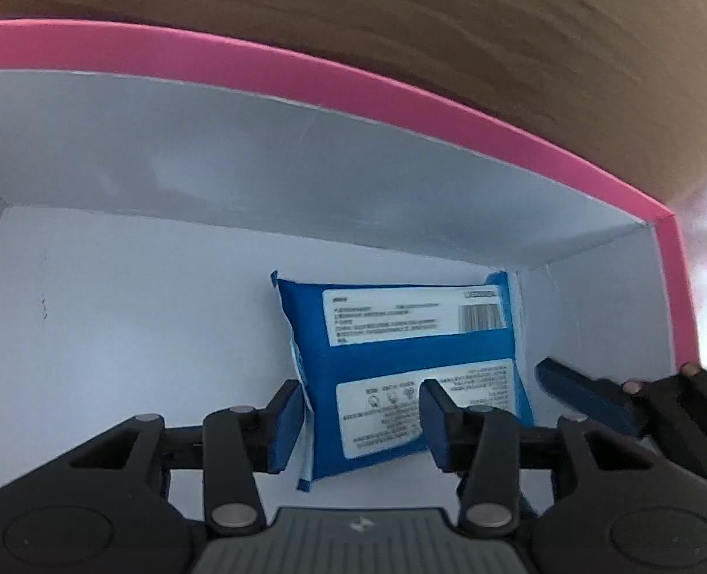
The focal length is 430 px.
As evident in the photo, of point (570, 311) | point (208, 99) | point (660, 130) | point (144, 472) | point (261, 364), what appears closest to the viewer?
point (144, 472)

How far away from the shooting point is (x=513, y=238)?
0.588 ft

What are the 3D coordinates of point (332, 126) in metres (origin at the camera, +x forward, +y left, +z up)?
(0.102, 0.005, 0.040)

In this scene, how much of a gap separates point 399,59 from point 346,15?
0.059ft

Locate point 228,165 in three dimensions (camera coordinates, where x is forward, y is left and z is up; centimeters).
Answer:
(11.7, 3.6, 3.5)

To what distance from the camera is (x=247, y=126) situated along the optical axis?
9.9cm

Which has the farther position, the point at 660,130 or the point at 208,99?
the point at 660,130

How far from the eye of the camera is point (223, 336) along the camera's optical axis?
0.161 metres

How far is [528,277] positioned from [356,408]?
0.445 ft

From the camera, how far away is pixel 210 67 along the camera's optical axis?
0.078m

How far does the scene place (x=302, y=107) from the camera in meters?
0.094

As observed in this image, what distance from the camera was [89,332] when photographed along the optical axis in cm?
14.1

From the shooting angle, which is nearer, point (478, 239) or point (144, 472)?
point (144, 472)

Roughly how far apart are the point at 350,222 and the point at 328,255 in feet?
0.082

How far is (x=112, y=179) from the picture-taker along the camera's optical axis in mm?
118

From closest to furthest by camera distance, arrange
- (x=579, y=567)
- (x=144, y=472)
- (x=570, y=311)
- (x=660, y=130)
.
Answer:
(x=579, y=567), (x=144, y=472), (x=660, y=130), (x=570, y=311)

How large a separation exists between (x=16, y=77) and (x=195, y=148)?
54mm

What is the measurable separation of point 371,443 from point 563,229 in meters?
0.118

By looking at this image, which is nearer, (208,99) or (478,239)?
(208,99)

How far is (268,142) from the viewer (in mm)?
107

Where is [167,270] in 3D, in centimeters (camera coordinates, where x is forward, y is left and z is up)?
(15.5, 7.1, 0.6)

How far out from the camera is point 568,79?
0.331ft

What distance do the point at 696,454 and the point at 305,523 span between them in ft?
0.416
